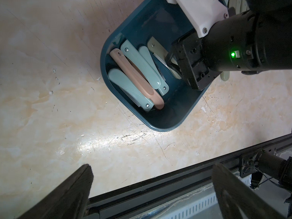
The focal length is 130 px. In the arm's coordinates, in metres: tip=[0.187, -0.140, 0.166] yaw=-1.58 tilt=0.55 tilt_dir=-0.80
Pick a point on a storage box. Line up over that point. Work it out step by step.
Storage box: pixel (164, 128)
Where the gripper would land: (116, 123)
Gap right in the image ~ 0.064 m
Gap up in the image ~ 0.001 m
Image right, in the arm's axes = (cos(yaw), sin(yaw)) = (cos(-1.58), sin(-1.58)) = (-0.009, -1.000)
Image up, in the arm's axes = (-sin(yaw), cos(yaw)) = (1.000, -0.009)
Move = gap right * image right + gap up * image up = 0.064 * (-0.009, -1.000) + 0.001 * (1.000, -0.009) = (0.000, -0.064) m
Target = tip + move = (0.187, -0.140) + (0.000, -0.064) = (0.187, -0.204) m
Length of the move = sqrt(0.000**2 + (-0.064)**2) = 0.064 m
Lined up already (within 0.02 m)? 0.064 >= 0.02, so no
